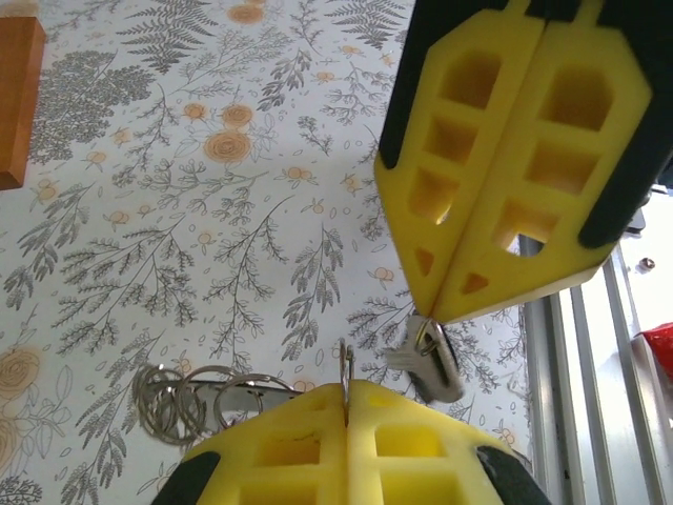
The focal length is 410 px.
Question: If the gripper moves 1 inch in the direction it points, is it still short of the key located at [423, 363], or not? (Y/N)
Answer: N.

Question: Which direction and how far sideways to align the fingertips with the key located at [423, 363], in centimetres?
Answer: 2.0 centimetres to the right.

